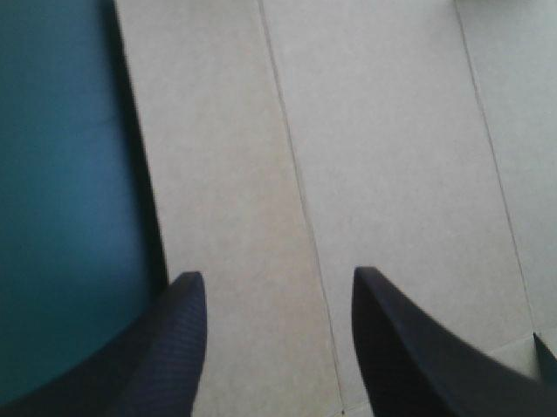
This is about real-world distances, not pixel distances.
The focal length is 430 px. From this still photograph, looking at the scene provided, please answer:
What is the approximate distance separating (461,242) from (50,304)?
0.265 meters

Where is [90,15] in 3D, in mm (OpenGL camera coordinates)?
(-98, 101, -222)

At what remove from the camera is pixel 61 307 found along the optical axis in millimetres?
202

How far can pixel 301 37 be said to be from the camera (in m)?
0.278

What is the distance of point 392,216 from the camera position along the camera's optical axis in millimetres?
294

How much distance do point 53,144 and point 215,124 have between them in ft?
0.272

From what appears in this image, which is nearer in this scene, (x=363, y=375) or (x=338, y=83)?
(x=363, y=375)

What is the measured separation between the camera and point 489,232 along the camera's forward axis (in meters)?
0.332

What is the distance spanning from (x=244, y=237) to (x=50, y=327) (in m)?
0.103

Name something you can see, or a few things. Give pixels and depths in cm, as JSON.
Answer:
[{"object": "side panel", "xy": [244, 199], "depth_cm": 24.8}]

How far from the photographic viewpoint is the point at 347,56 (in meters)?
0.292

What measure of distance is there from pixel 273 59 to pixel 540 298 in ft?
0.910

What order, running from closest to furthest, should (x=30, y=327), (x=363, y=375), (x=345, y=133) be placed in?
(x=363, y=375) → (x=30, y=327) → (x=345, y=133)

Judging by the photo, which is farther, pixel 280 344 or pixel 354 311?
pixel 280 344

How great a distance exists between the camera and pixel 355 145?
0.287 m

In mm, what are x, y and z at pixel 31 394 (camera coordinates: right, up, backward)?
(-38, -28, -68)

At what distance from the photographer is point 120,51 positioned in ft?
0.745

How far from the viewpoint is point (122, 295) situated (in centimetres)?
21.4
